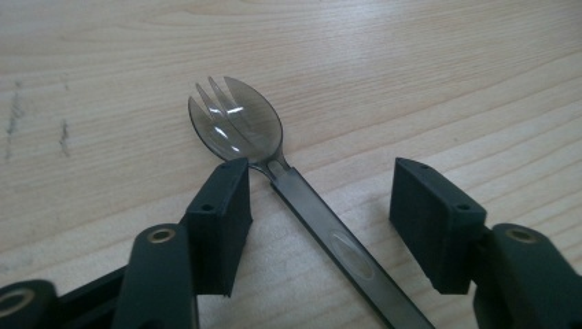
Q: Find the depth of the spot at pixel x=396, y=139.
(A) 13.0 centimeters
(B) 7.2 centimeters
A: (A) 13.0 centimeters
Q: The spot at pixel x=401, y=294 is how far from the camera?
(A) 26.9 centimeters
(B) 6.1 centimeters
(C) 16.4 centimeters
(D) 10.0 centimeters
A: (D) 10.0 centimeters
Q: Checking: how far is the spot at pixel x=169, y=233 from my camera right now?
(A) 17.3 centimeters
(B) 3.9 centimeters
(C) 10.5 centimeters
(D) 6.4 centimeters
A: (D) 6.4 centimeters
